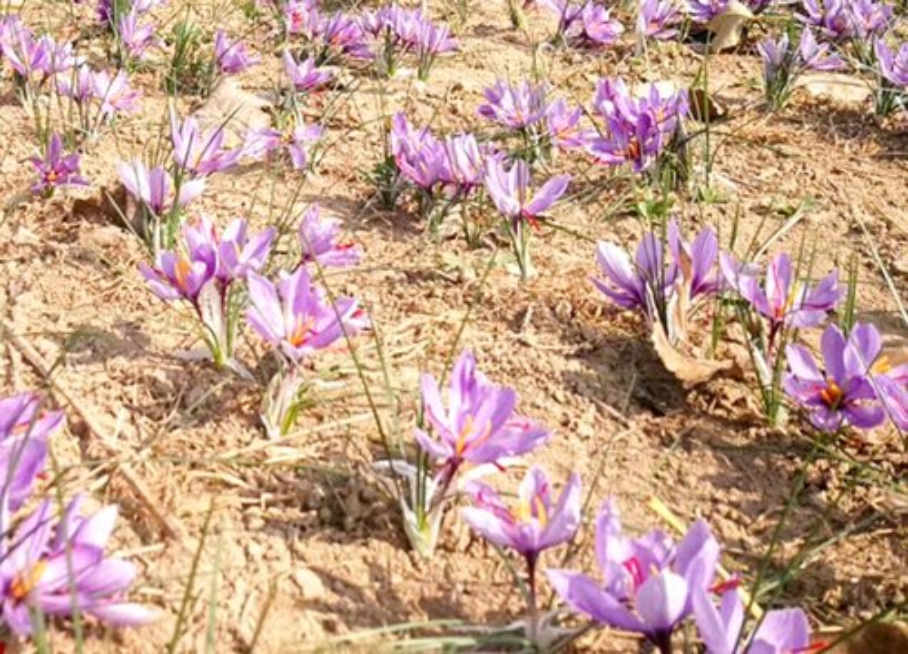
Query: How broad is the purple crocus flower located at (474, 420)?
[A] 6 cm [B] 1 cm [C] 3 cm
Result: A
Query: camera to the purple crocus flower located at (474, 420) distance pls
[A] 43 cm [B] 72 cm
Result: B
